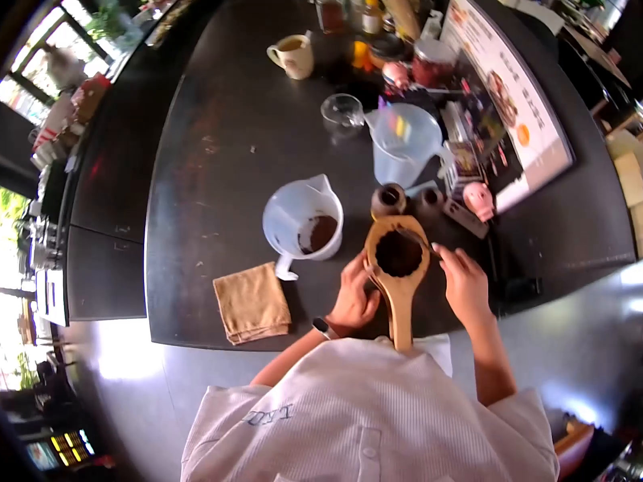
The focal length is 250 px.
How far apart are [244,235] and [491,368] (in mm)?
566

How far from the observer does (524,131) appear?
0.795 ft

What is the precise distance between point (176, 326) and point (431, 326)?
2.116ft

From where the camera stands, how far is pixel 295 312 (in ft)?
1.59

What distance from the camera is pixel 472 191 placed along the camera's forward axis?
386mm

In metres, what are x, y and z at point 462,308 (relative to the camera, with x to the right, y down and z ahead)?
(0.203, 0.098, 0.309)

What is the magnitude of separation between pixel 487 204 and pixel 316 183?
31.5 cm

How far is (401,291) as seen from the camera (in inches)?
14.26

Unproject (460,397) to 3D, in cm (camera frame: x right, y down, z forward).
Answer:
(16.3, 19.0, 21.9)

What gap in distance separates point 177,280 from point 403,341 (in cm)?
52.6

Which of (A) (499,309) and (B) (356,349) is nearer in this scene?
(B) (356,349)

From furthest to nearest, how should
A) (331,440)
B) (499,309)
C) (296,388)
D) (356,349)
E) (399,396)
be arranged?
(499,309), (356,349), (296,388), (399,396), (331,440)

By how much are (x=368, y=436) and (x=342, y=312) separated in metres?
0.25

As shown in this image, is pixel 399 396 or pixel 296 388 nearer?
pixel 399 396

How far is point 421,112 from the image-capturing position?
1.173 ft

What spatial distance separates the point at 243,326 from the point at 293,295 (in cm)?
13.2

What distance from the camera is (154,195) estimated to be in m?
0.61

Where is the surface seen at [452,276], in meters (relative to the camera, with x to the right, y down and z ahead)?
(0.187, 0.051, 0.318)

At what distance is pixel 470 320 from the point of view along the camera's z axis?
0.30 metres

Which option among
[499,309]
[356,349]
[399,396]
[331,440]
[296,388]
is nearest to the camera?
[331,440]

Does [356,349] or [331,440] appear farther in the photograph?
[356,349]

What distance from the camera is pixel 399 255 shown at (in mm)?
378

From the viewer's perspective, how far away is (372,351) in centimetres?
34.9
